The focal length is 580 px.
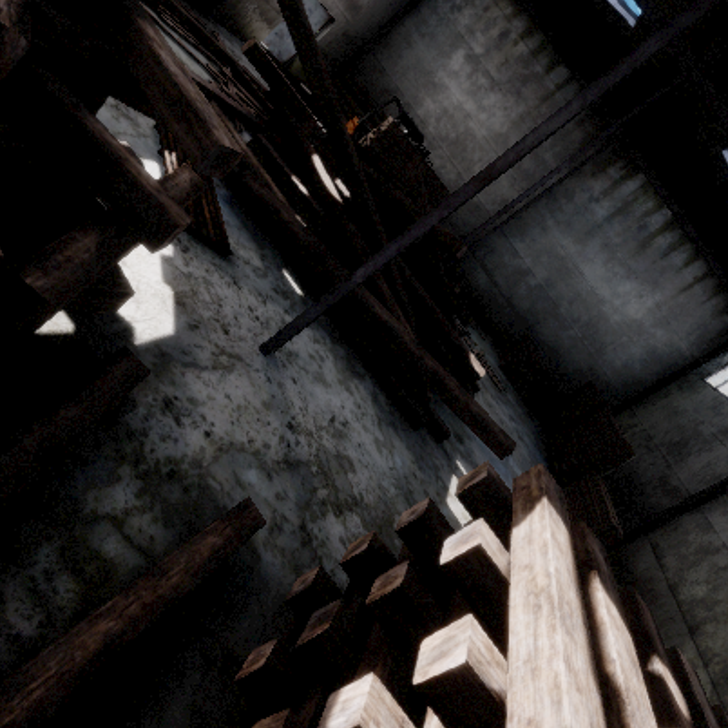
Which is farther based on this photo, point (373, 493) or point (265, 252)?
point (265, 252)

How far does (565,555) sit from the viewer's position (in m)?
2.78

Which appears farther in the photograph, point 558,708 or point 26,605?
point 26,605

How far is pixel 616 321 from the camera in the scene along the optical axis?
20279 millimetres

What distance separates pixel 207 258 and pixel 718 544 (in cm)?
1134

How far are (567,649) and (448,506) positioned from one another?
19.1ft

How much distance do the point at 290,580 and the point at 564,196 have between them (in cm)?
1877

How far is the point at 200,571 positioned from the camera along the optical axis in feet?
10.9

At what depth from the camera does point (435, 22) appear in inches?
775

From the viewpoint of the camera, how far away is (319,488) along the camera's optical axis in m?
5.40

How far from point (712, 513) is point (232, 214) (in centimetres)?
1176

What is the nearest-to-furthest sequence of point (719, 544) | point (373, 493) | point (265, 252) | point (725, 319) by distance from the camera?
point (373, 493) → point (265, 252) → point (719, 544) → point (725, 319)

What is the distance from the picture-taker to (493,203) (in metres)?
20.5

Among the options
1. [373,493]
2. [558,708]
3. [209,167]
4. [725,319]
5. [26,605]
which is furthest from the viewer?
[725,319]

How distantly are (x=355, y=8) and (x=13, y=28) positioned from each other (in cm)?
1846

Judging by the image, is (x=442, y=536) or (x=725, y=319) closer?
(x=442, y=536)

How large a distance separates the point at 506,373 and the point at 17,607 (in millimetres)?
16904

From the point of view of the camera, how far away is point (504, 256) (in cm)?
2075

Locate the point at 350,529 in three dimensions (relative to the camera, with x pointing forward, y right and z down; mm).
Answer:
(5409, -124, 1531)

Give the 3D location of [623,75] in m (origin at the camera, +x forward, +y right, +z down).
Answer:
(4.69, 2.14, -2.38)

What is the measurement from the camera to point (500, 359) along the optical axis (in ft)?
63.1

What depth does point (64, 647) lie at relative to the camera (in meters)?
2.49

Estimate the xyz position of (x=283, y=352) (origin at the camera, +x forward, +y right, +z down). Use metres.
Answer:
(6.45, -0.89, -0.14)
